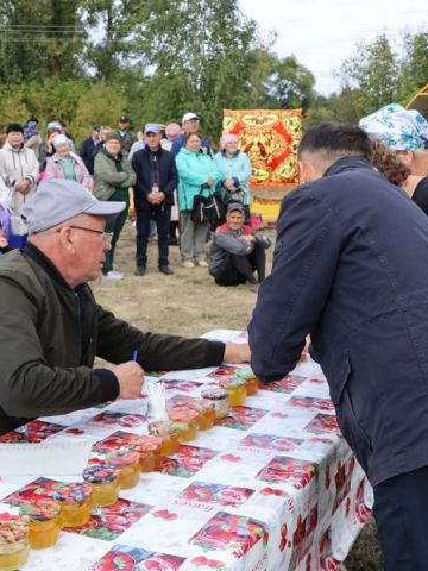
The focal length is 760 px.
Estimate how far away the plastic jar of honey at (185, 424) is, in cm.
223.1
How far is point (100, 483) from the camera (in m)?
1.78
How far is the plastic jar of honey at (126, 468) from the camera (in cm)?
188.8
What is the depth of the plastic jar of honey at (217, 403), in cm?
242.8
